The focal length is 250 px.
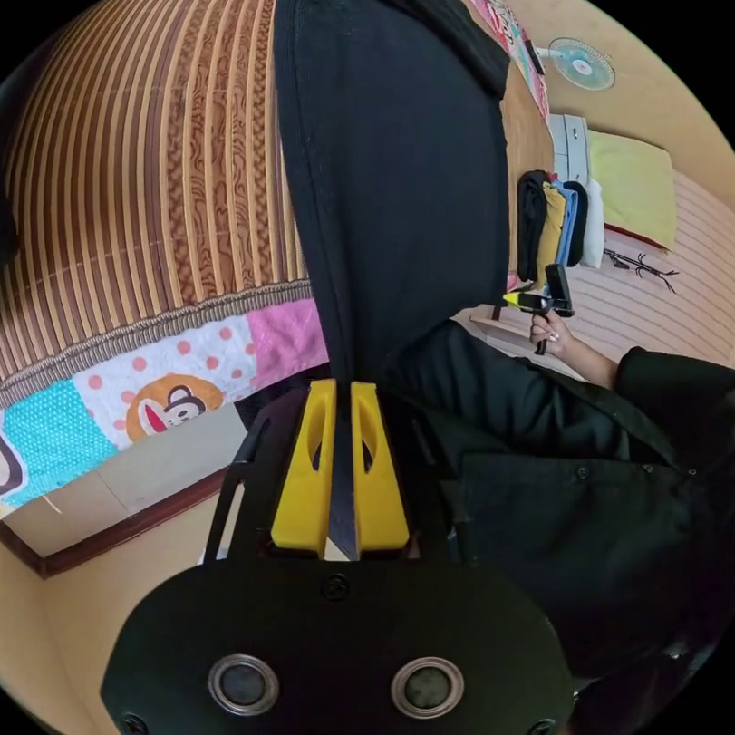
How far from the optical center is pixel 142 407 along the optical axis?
10.7cm

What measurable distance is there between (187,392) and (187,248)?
0.082 m

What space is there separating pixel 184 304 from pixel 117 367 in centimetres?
4.9

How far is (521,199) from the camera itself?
508 mm

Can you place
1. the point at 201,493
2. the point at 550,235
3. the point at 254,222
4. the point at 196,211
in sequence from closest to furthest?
the point at 196,211, the point at 254,222, the point at 550,235, the point at 201,493

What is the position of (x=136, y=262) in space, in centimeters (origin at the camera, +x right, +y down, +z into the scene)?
(-10.6, -5.3, 8.3)

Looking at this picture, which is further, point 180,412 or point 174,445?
point 174,445

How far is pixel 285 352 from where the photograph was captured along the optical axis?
0.584 feet

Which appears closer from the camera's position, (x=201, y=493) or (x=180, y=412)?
(x=180, y=412)

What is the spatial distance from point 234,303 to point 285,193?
76mm

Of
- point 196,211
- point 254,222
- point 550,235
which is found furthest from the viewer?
point 550,235

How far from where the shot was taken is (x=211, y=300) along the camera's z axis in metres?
0.123

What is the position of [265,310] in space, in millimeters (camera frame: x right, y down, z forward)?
(-65, -37, 153)

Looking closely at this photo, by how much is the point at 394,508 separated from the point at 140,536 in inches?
39.43

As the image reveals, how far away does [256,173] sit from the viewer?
0.114m

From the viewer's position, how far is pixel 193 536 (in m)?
0.578

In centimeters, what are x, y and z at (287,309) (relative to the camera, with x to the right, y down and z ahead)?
(-5.3, -4.0, 16.5)

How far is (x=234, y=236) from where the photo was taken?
120 mm

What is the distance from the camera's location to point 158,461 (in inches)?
22.61

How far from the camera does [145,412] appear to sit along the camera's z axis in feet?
0.358

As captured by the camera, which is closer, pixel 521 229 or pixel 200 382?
pixel 200 382

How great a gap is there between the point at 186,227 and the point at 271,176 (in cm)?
6.0
